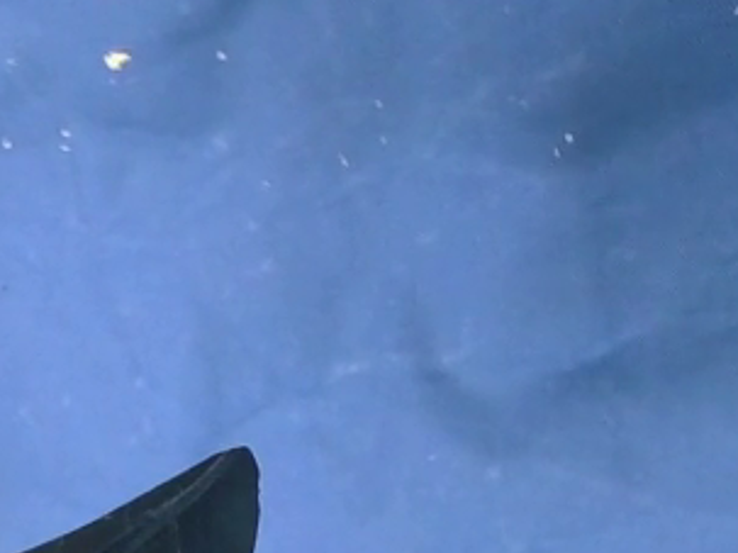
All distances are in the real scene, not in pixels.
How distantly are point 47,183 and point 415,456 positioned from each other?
0.327ft

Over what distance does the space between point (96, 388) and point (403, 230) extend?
0.334ft

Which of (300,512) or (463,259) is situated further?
(300,512)

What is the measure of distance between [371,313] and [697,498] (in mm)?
81

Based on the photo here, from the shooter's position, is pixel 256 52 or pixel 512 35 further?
pixel 256 52

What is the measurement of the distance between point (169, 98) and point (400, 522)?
0.368ft

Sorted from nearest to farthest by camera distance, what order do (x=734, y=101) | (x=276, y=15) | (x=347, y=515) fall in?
(x=734, y=101), (x=276, y=15), (x=347, y=515)

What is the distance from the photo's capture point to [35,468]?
279 mm

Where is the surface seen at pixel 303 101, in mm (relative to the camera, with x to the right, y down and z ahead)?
(-12, -32, 185)

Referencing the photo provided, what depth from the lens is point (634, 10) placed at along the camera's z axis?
0.152 m

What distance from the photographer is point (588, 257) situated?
0.179 meters

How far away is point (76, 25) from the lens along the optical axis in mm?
194

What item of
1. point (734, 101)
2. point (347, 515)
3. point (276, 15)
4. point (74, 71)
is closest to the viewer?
point (734, 101)

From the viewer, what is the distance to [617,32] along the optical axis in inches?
6.11

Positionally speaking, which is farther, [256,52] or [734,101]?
[256,52]

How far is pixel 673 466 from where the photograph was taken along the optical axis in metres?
0.196

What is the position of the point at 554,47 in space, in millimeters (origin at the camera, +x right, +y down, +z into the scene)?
(31, -38, 161)

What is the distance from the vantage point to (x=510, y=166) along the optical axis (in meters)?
0.175

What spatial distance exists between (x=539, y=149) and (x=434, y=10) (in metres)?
0.030

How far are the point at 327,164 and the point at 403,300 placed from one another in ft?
0.106

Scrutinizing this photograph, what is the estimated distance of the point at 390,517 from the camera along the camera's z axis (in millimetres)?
236

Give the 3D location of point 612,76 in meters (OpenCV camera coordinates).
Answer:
(0.041, -0.034, 0.159)

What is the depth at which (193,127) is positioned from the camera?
197 millimetres
